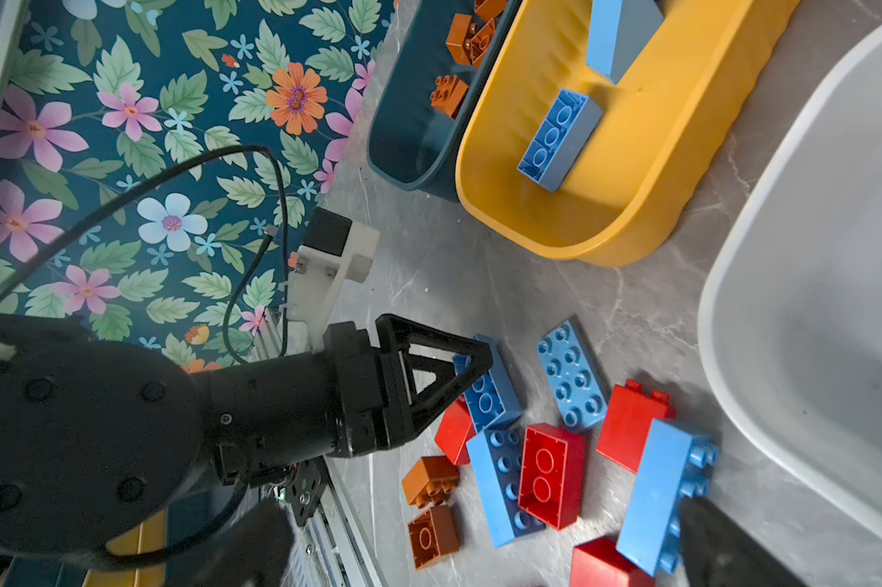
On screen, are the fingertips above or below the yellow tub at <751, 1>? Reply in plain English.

In the photo, the fingertips are below the yellow tub at <751, 1>.

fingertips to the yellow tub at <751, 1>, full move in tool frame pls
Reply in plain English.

4.7 inches to the right, 4.6 inches up and 5.7 inches forward from the fingertips.

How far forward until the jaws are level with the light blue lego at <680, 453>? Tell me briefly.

2.9 inches forward.

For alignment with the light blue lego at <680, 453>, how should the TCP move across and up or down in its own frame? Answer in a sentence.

In the gripper's own frame, pointing the fingers straight at the light blue lego at <680, 453> calls for a shift of 3.8 inches to the right and 2.2 inches down.

